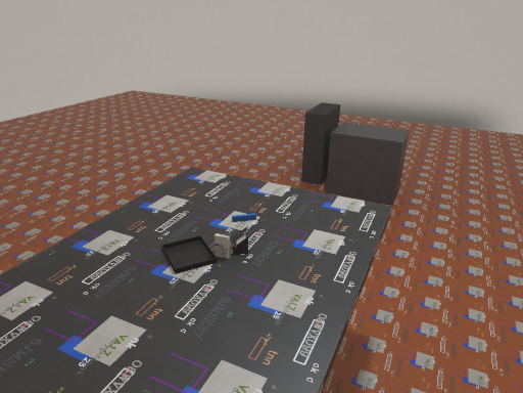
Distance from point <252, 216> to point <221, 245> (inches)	9.4 in
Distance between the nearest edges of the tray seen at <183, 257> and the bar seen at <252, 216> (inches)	5.6 in
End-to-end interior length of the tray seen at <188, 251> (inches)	5.1 in
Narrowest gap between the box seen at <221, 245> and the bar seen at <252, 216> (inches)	7.6 in
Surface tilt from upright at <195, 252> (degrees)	90 deg
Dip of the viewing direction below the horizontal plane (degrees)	25 deg
